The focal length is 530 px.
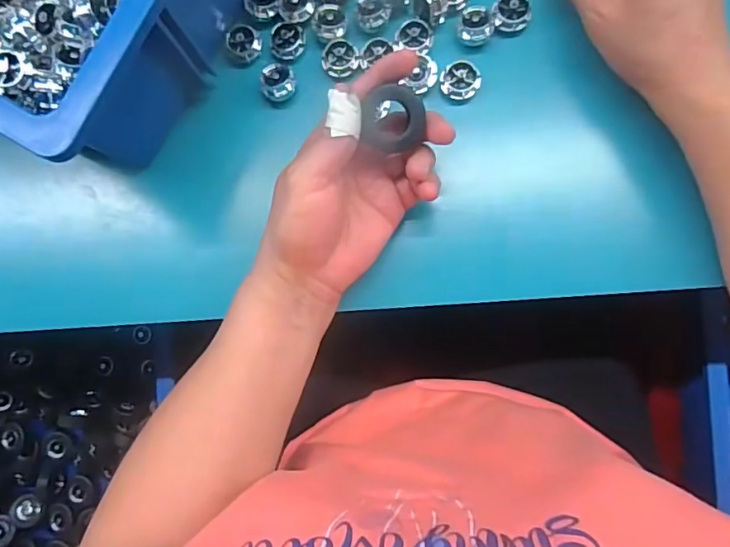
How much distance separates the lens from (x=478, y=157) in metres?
0.361

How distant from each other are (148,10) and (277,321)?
177 mm

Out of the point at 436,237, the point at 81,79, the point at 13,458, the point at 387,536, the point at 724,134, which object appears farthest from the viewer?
the point at 13,458

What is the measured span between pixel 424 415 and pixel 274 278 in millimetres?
170

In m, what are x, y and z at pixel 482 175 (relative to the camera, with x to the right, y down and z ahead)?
(0.076, -0.065, 0.360)

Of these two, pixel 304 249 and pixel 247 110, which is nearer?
pixel 304 249

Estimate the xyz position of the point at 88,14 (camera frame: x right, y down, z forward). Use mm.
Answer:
(-152, -142, 281)

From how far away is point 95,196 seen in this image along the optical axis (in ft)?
1.214

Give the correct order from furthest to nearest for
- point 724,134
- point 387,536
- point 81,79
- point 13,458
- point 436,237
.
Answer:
point 13,458, point 436,237, point 724,134, point 81,79, point 387,536

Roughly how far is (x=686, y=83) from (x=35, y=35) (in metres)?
0.369

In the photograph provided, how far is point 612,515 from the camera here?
0.758 ft

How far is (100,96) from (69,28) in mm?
68

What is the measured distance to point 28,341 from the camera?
1.831 feet

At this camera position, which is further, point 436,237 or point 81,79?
point 436,237

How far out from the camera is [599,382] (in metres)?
0.498

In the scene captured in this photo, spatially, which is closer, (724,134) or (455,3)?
(724,134)

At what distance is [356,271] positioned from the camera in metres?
0.326

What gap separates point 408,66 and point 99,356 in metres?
0.472

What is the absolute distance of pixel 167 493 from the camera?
29.4 centimetres

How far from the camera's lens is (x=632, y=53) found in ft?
1.028

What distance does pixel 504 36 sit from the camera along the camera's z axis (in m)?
0.363

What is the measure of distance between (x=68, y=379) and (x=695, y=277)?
0.585m

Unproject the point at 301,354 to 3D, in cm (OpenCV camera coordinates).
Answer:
(-4.0, 4.9, 32.3)
